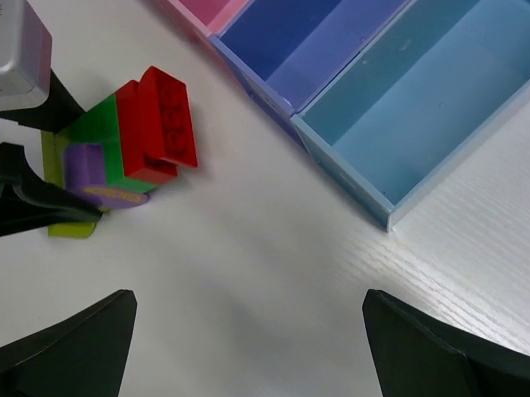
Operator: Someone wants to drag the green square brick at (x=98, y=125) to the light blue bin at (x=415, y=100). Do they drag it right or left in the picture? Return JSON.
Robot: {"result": "right"}
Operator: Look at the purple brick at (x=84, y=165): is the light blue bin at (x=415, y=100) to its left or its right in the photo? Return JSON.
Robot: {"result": "right"}
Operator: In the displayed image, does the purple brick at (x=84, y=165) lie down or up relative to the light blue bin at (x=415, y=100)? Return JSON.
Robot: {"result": "down"}
